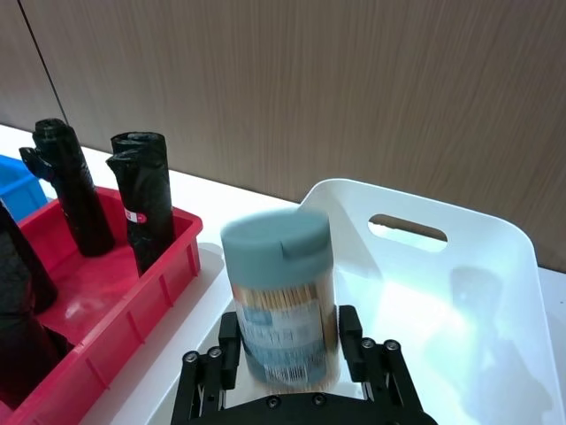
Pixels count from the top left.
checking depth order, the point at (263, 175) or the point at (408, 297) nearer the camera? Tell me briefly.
Should be the point at (408, 297).
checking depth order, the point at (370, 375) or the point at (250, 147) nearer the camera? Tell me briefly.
Should be the point at (370, 375).
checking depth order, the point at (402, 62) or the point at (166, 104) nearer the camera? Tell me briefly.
Should be the point at (402, 62).
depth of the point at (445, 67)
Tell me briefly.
The depth is 339 millimetres.
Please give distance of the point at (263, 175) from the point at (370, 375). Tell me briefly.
It comes to 406 millimetres.
